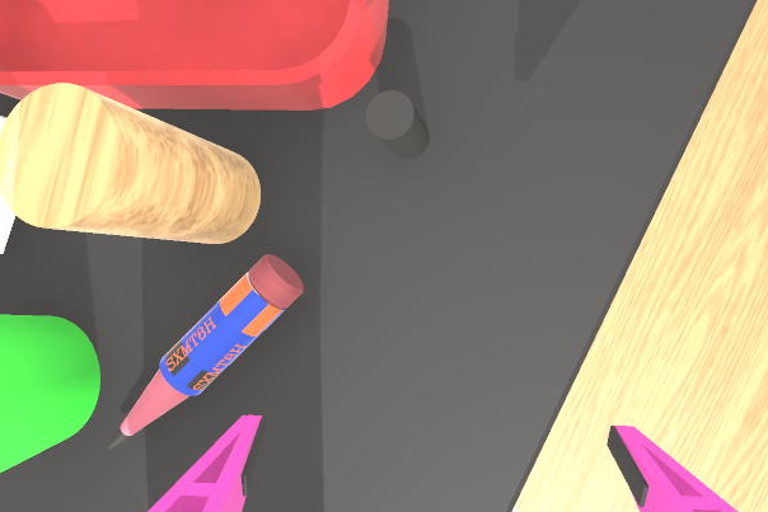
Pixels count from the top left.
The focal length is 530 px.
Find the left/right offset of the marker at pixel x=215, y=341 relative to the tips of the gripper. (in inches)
left: 2.7 inches
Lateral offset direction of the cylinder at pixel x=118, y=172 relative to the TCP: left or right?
left
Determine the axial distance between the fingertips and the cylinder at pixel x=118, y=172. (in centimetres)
4.9 centimetres
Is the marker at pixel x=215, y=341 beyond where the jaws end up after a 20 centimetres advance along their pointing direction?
no
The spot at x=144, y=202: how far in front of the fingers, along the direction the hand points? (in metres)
0.058 metres
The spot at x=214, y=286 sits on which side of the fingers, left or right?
left
